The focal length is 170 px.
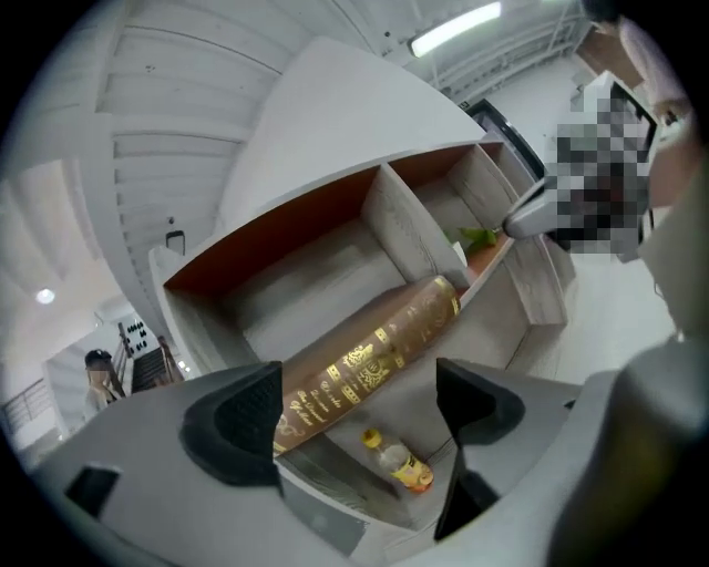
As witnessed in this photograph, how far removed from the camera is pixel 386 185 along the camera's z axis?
21.0 centimetres

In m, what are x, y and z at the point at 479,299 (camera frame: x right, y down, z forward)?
(0.292, 0.043, 0.349)

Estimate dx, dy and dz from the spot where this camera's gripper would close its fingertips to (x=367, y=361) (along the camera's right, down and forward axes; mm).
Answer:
(0, 10, 14)

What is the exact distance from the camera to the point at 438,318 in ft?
0.467

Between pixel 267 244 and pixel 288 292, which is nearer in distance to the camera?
pixel 267 244

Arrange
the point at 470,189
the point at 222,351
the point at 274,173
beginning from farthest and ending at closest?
1. the point at 274,173
2. the point at 470,189
3. the point at 222,351

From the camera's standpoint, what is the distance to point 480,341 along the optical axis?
0.336 meters

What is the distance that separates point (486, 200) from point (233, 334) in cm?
60.7

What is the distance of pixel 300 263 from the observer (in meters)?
0.281

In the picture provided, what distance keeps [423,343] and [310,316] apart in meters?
0.190

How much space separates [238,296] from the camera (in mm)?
248

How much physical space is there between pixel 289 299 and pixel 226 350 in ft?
0.405

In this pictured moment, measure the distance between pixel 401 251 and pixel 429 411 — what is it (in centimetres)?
33.6

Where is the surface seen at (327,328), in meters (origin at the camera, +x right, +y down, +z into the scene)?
(-0.051, 0.079, 0.273)

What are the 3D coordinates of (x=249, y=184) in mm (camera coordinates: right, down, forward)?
(-928, -840, 1175)

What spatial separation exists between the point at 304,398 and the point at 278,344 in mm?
168

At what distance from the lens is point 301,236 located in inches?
10.03

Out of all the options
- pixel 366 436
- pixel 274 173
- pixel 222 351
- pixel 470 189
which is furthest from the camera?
pixel 274 173

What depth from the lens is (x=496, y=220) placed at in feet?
1.136

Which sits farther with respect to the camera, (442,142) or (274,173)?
(274,173)

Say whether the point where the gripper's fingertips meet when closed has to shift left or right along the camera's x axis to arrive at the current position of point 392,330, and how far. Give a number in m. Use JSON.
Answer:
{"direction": "right", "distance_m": 0.021}

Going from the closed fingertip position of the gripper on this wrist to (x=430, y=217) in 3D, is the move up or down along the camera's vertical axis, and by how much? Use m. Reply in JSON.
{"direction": "up", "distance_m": 0.134}

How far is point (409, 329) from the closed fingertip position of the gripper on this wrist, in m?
0.046

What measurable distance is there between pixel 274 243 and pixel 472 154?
0.472m

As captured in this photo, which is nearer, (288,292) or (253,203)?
(288,292)

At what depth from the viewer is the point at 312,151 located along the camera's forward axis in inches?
32.71

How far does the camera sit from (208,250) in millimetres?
139
